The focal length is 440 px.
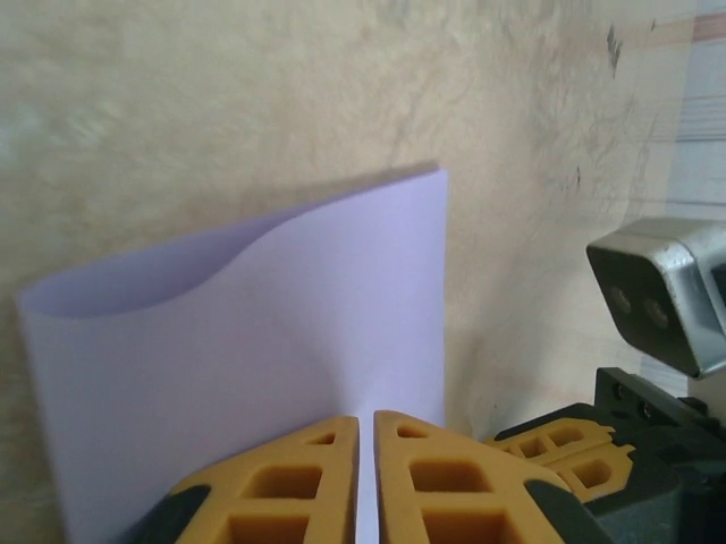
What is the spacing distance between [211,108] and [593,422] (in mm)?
156

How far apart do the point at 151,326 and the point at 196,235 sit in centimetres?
1.4

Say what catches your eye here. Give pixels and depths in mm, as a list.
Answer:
- lavender sheet (228, 363): 72 mm

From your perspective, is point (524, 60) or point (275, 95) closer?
point (275, 95)

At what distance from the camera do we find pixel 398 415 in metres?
0.087

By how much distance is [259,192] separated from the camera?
0.237 feet

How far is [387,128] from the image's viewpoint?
9.5cm

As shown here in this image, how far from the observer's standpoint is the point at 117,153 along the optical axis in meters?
0.055

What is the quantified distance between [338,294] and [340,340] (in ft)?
0.034

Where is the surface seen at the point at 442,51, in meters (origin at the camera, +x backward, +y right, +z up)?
(-0.107, 0.021, 0.053)

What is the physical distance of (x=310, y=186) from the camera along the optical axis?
8.1cm

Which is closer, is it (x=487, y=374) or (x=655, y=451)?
(x=655, y=451)

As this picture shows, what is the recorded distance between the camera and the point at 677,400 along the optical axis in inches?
6.15

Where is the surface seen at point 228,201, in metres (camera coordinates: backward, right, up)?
(-0.068, -0.020, 0.011)

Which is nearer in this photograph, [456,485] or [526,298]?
[456,485]

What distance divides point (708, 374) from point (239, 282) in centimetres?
13.8

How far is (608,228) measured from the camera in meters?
0.281

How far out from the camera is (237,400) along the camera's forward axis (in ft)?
0.244
